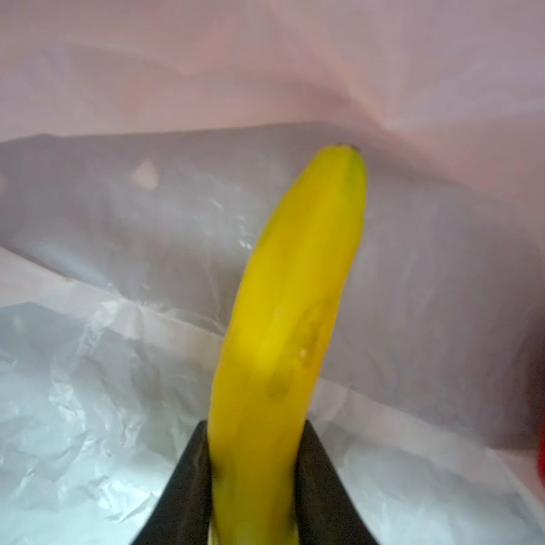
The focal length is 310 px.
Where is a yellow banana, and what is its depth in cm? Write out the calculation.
Location: (261, 347)
Edge pixels: (227, 333), (323, 353)
Span in the image = √((323 − 227)² + (353 − 333)²) = 98 px
Physical span ≈ 2.5 cm
Depth = focal length × physical span ÷ span in the image = 310 × 2.5 ÷ 98 = 7.9 cm
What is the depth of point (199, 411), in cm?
11.0
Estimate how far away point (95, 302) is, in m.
0.10
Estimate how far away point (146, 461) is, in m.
0.11
